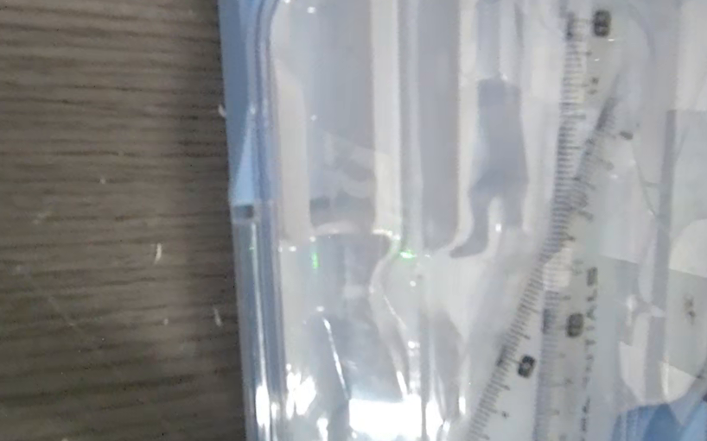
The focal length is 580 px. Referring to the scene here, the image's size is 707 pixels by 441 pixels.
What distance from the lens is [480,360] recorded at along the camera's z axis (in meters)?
0.11

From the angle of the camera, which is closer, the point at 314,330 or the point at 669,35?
the point at 314,330

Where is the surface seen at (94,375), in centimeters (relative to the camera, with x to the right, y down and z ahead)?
(-4.4, 2.5, 9.3)

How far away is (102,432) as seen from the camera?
0.310ft

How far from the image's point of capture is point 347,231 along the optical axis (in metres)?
0.10

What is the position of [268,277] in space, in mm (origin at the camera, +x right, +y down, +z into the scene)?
(-14, 9, 93)

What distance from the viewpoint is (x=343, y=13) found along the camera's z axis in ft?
0.30

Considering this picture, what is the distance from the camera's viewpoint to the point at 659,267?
129mm

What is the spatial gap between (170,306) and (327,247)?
0.097 ft

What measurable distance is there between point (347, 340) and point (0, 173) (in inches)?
2.43

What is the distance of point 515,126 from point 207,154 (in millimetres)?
53

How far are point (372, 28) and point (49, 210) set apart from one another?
0.190 ft

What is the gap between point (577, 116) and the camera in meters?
0.12

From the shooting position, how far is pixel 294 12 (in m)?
0.09

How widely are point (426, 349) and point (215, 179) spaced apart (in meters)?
0.05

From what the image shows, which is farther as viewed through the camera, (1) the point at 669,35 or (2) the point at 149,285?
(1) the point at 669,35

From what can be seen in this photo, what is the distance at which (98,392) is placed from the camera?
9.3 cm

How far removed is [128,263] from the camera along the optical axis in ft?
0.31

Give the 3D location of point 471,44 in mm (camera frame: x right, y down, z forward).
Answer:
(18, -27, 101)
